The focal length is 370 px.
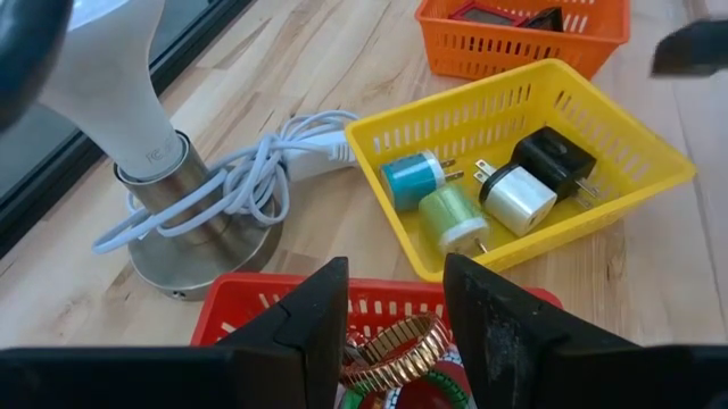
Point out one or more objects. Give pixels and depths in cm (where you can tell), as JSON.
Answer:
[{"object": "green plug", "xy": [448, 216], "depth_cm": 20.7}, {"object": "blue plug", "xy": [414, 177], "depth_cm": 22.8}, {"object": "black plug", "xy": [555, 161], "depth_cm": 22.5}, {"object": "white plug", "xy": [518, 199], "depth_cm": 21.5}, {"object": "yellow tray", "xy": [637, 153], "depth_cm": 20.9}, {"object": "gold band", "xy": [391, 343]}]

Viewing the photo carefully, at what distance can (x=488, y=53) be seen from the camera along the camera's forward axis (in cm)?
29.4

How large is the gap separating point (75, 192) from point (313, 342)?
32.3 cm

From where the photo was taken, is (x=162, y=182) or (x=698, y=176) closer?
(x=162, y=182)

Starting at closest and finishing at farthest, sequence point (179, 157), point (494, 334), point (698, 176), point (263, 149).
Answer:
point (494, 334) → point (179, 157) → point (263, 149) → point (698, 176)

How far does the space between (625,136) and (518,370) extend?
20.6 cm

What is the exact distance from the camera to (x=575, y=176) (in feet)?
0.734

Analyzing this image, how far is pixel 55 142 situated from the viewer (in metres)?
0.303

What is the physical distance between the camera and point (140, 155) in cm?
17.4

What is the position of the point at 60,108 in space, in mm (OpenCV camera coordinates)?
(-117, -38, 139)

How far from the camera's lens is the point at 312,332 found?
0.062 metres

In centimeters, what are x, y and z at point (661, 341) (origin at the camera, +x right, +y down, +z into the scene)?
(15.3, 6.9, 18.9)

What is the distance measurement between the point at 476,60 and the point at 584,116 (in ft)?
0.343

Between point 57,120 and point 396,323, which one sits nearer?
point 396,323

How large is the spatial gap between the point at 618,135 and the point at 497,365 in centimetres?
20.3

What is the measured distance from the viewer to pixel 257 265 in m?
0.231

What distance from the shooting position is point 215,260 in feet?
0.727

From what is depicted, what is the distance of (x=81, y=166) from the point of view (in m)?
0.301
